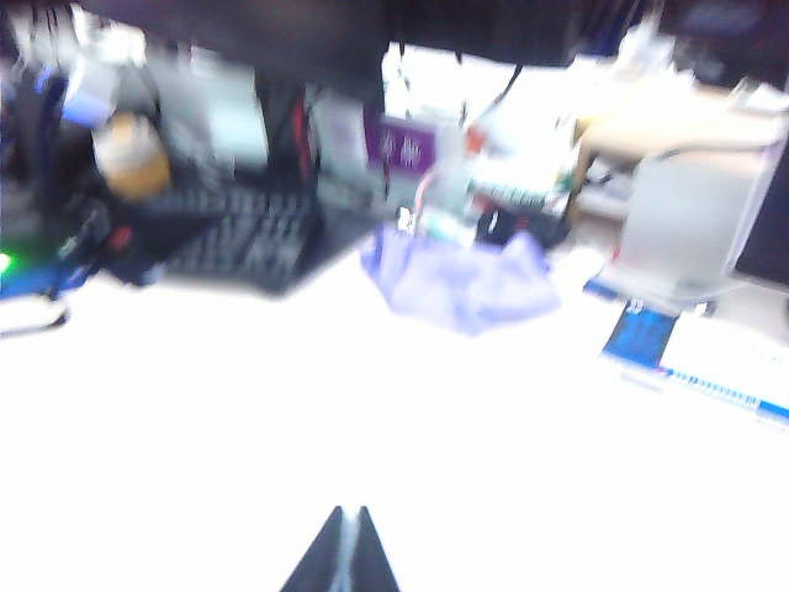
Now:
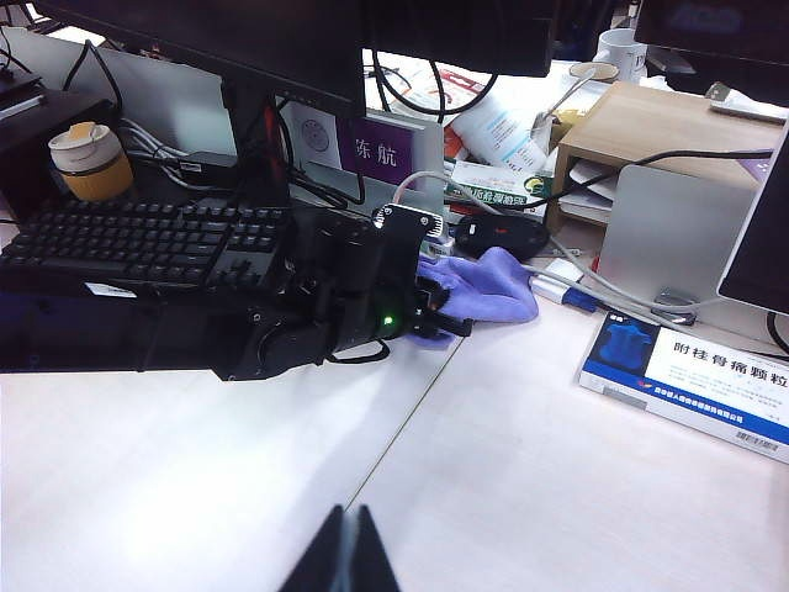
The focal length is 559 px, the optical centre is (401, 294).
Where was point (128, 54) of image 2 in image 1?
[166, 60]
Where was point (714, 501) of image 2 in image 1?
[727, 483]
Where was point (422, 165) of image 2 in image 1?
[443, 164]
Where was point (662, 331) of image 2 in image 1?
[679, 321]
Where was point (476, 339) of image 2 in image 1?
[497, 325]
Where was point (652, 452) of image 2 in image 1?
[667, 436]
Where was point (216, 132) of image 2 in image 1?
[247, 136]
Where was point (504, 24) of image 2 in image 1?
[525, 24]
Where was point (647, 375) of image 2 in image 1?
[663, 363]
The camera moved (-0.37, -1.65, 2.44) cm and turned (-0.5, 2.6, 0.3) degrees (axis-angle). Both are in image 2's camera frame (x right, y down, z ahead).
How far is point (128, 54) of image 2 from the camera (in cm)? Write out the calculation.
In image 1: (166, 60)
Lens distortion: small
Without the rotation = (166, 60) rotated by (0.5, -2.6, -0.3) degrees = (133, 51)
Shift in x = 133 - 128 = 5 px, too small to triangulate
Depth ≈ 81.7 cm
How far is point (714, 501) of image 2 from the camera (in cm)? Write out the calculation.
In image 1: (727, 483)
Lens distortion: small
Without the rotation = (727, 483) rotated by (0.5, -2.6, -0.3) degrees = (694, 471)
Shift in y = 471 - 501 = -30 px
Pixels from centre = 471 - 294 = 177 px
Depth = (focal length * move down - pixels from centre * move ahead) / shift = (559 * (-1.65) - 177 * 2.44) / (-30) = (-922.35 - 431.88) / (-30) = -1354.23 / (-30) = 45.1 cm
